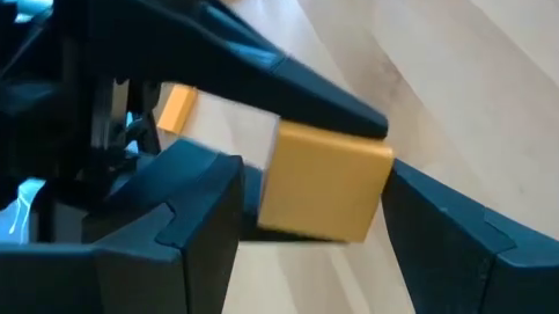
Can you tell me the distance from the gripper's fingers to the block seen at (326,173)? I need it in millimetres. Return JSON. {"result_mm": 5}
